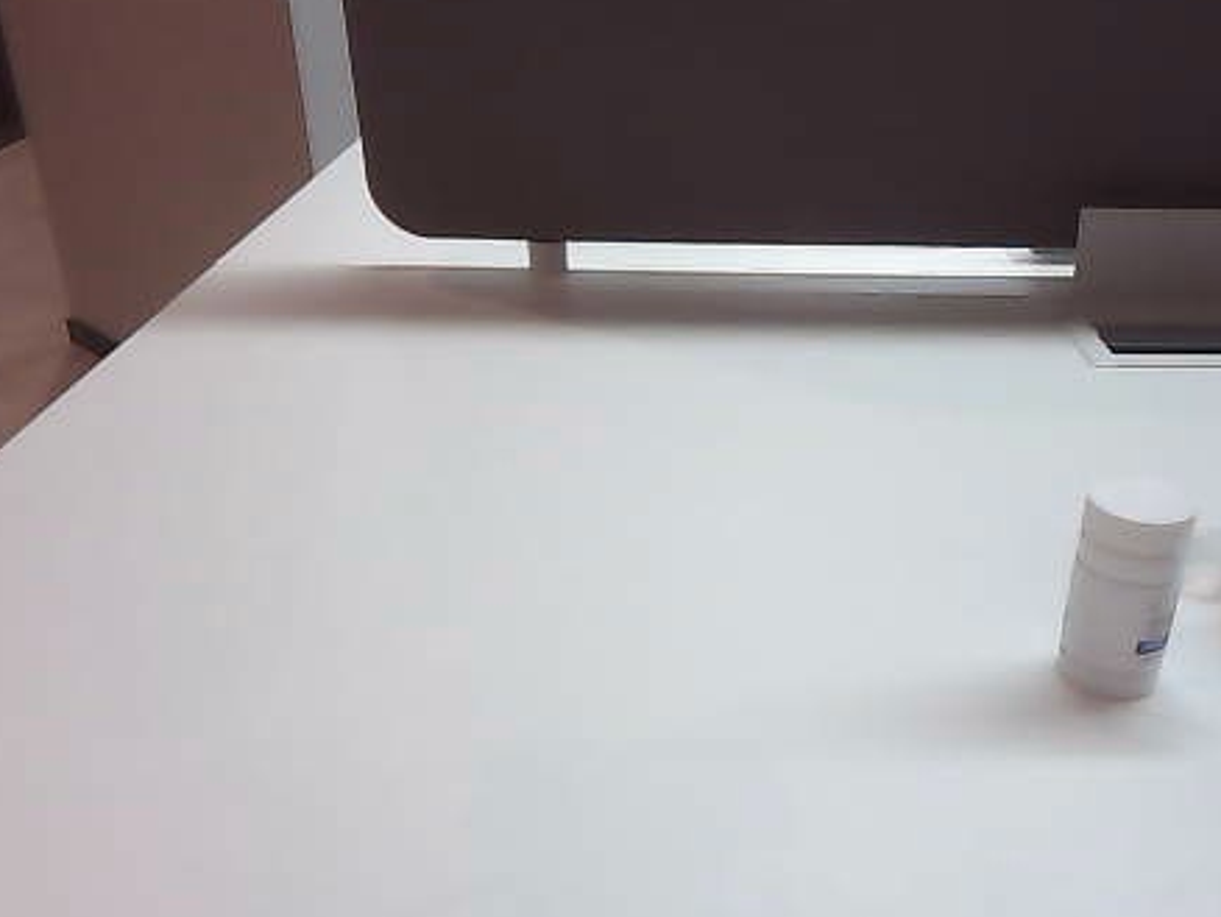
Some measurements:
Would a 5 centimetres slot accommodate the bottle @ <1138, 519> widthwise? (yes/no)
yes

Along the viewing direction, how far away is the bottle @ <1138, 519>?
It's roughly 37.2 centimetres from the lens.

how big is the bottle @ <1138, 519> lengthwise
Roughly 6.8 centimetres at its longest.

